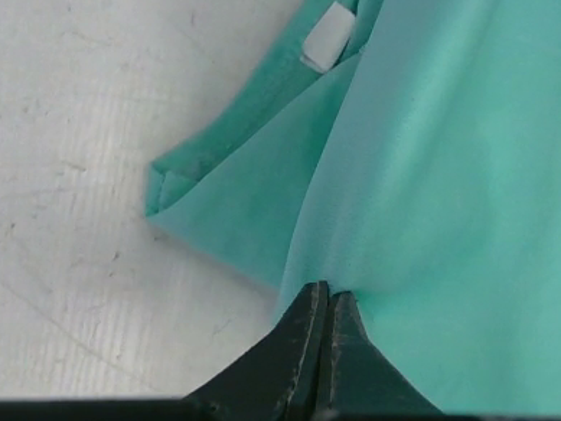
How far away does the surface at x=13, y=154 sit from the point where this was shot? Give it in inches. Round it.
9 in
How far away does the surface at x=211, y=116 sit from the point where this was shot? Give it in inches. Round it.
9 in
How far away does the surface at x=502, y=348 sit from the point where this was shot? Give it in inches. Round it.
10 in
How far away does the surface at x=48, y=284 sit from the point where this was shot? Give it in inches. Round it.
9 in
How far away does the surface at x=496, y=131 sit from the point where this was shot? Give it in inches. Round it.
9 in
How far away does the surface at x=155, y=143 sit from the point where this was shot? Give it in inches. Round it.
9 in
